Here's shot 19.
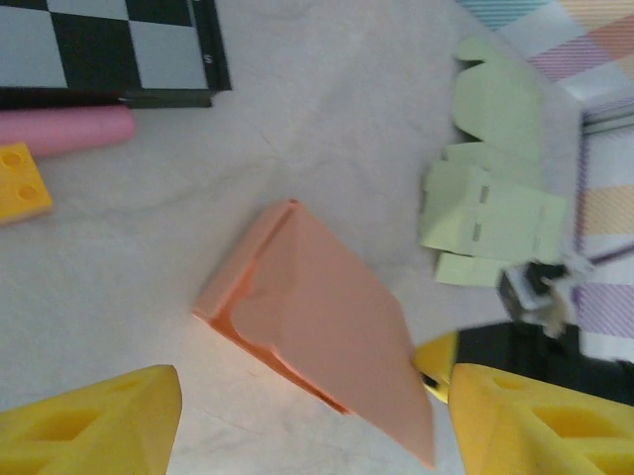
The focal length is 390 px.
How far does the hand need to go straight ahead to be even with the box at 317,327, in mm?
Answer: 105
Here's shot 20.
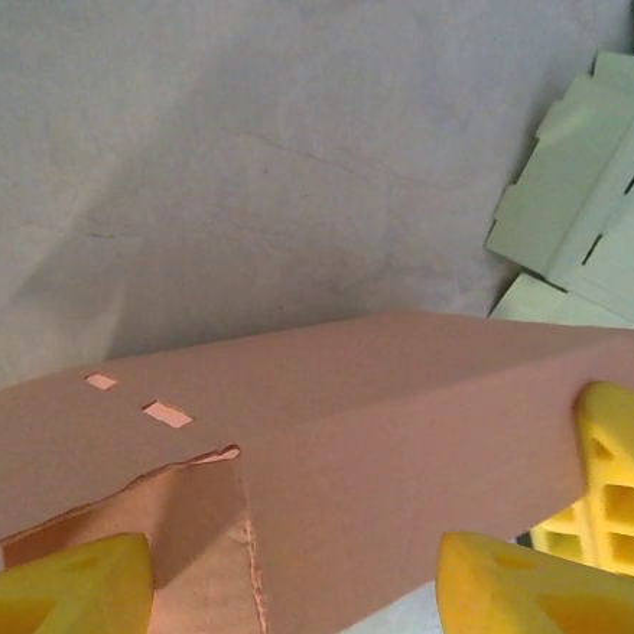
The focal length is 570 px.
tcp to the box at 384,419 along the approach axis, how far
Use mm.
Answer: 27
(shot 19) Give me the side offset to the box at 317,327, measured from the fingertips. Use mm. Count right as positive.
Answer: +3
